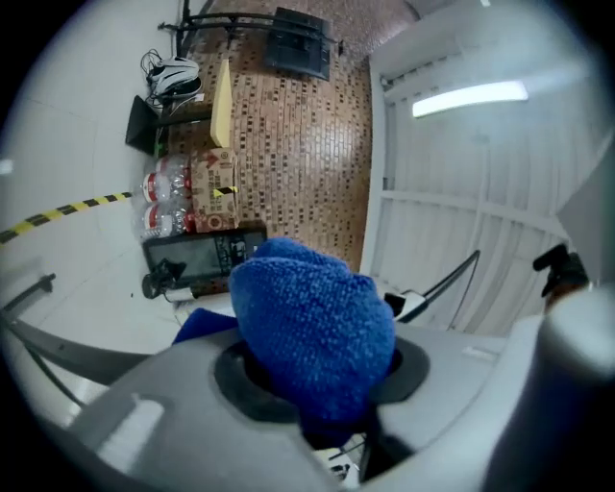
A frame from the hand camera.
please estimate depth for the spot at (345, 253)
Give it in meters. -> 2.06
Which of the spot at (420, 250) and the spot at (401, 257) is at the front, depth-wise? -> spot at (420, 250)
Is the spot at (354, 213) farther from the camera than the spot at (285, 153), or is it the other way around? -> spot at (354, 213)
